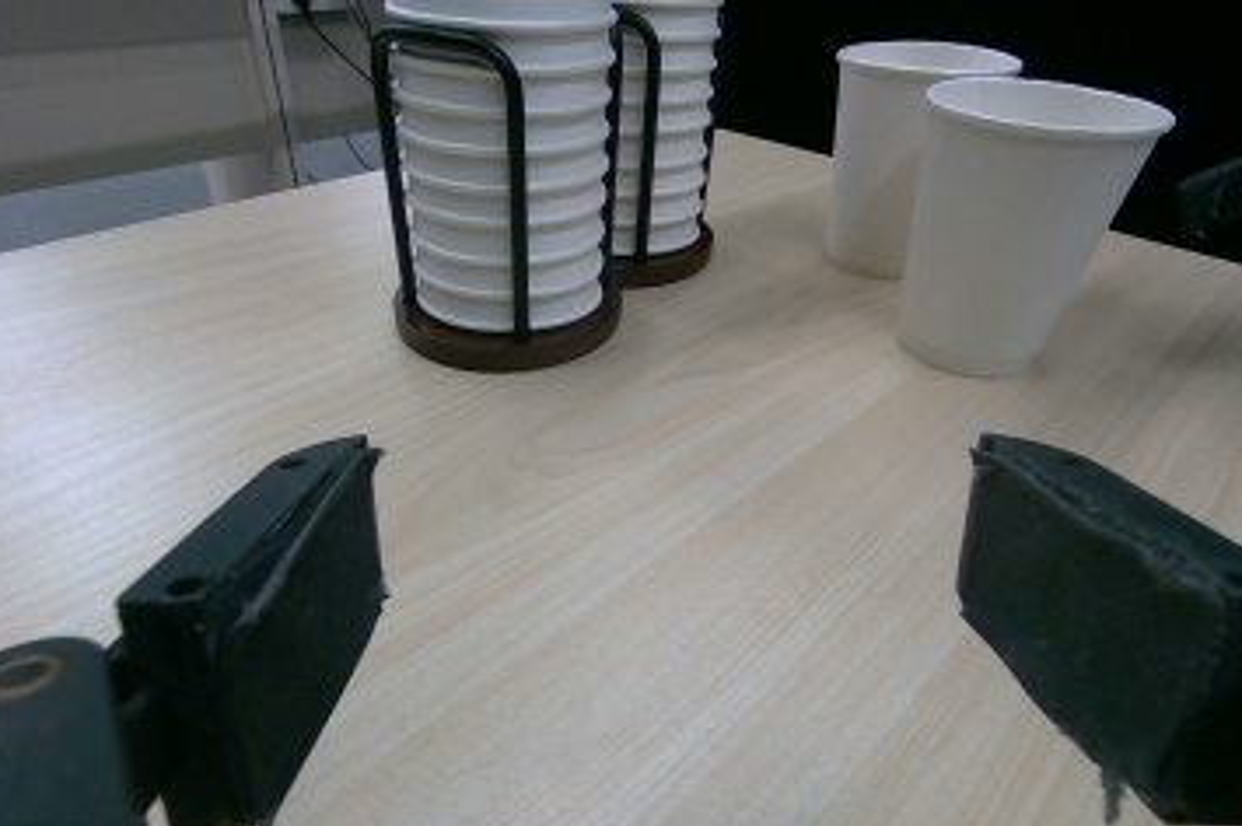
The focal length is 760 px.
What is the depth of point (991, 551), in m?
0.094
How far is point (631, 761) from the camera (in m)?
0.182
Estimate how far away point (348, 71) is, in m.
1.405
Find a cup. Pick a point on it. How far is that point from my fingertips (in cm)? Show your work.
Where the fingertips would meet: at (677, 469), depth ≈ 11.4 cm
Cup: at (1037, 148), depth ≈ 27.6 cm
Forward = object depth - fingertip depth = 27.6 - 11.4 = 16.2 cm
Right of the fingertips ≈ 14.6 cm
Down from the fingertips ≈ -10.7 cm
Total distance = sqrt(forward^2 + right^2 + down^2) = sqrt(16.2^2 + 14.6^2 + (-10.7)^2) = 24.3 cm
